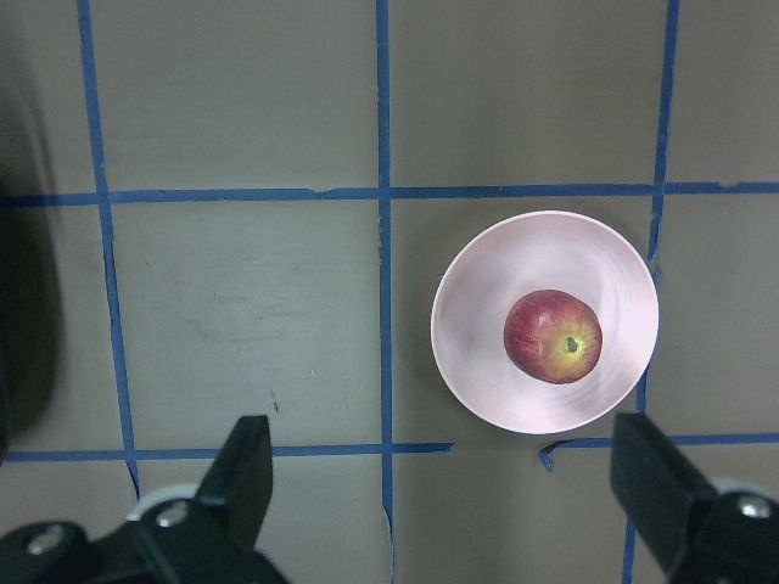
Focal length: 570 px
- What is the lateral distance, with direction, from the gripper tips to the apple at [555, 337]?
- 10.2 centimeters to the right.
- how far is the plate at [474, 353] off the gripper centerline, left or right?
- 4.7 centimeters to the right.
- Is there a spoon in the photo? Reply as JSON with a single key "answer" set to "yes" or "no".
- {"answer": "no"}
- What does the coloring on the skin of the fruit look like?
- The skin is mostly red with a yellowish patch around the small dark hollow at one end.
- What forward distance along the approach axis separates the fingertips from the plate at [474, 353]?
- Approximately 33.9 centimeters.
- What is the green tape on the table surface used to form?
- The tape is blue, not green, and it forms a grid of lines.
